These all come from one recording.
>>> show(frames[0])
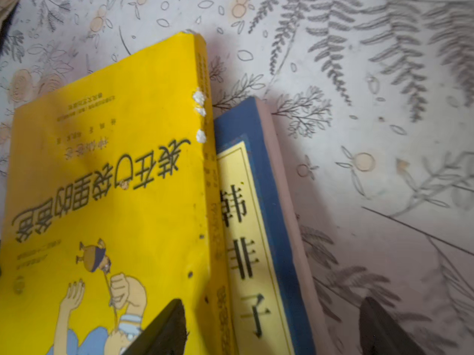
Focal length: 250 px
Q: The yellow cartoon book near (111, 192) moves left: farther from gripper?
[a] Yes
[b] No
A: [a] Yes
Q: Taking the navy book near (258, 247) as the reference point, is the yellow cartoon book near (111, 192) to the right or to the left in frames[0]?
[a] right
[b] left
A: [b] left
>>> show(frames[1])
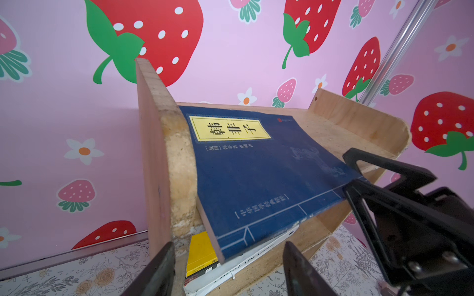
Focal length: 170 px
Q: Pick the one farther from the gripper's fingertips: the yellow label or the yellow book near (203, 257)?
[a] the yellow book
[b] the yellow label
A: [a] the yellow book
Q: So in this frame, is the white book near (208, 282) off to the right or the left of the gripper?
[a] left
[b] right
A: [a] left
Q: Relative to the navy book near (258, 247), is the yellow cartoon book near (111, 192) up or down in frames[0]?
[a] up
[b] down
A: [a] up
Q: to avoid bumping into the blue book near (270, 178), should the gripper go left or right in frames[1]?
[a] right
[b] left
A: [b] left
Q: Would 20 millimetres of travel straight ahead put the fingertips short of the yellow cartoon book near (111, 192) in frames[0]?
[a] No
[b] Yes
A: [b] Yes
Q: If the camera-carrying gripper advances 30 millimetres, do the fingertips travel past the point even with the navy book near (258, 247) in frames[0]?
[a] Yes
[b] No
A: [a] Yes
